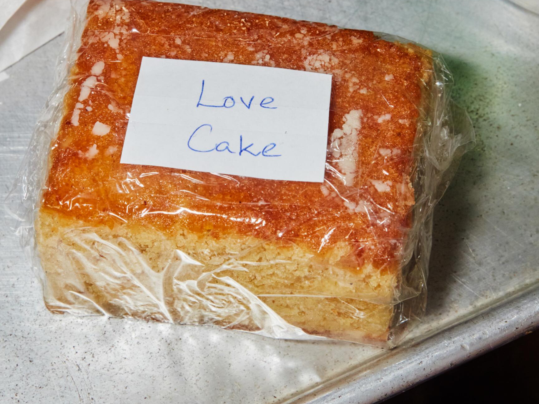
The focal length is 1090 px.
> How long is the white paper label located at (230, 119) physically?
7.9cm
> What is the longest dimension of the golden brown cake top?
13.9cm
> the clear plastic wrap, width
17.0cm
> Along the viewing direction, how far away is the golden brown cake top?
42.2cm
